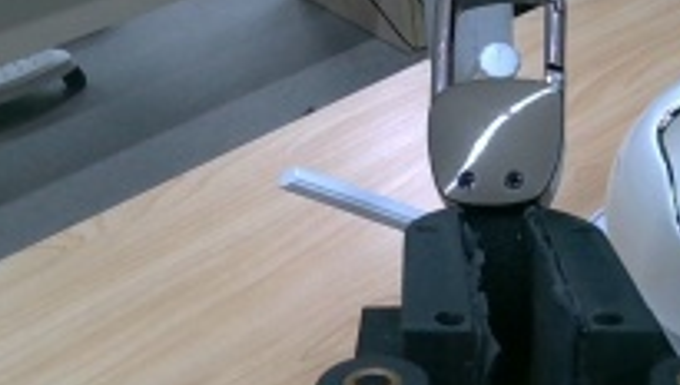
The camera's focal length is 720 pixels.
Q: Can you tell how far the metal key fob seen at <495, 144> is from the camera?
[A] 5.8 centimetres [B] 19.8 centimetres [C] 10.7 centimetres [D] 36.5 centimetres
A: [C]
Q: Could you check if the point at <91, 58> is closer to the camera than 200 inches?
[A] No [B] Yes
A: [B]
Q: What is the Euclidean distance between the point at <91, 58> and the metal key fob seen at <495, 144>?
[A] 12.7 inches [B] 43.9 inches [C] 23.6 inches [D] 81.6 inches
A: [D]
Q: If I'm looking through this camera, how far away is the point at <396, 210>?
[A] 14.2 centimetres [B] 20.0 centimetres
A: [B]
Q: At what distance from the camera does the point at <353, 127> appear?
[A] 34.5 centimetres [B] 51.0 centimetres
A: [B]
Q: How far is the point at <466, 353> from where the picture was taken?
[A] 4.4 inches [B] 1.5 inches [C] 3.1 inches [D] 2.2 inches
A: [C]
